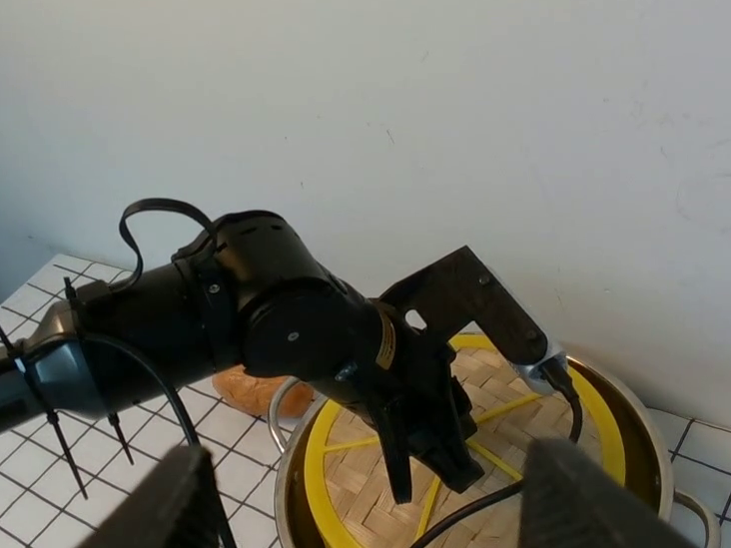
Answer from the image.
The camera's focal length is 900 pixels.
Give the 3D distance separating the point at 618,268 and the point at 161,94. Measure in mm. about 420 mm
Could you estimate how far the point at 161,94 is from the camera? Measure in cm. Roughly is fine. about 80 cm
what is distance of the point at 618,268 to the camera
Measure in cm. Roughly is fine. about 68 cm
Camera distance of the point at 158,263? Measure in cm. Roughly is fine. about 99 cm
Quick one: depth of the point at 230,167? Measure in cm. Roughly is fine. about 82 cm
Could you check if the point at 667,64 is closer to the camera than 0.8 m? yes
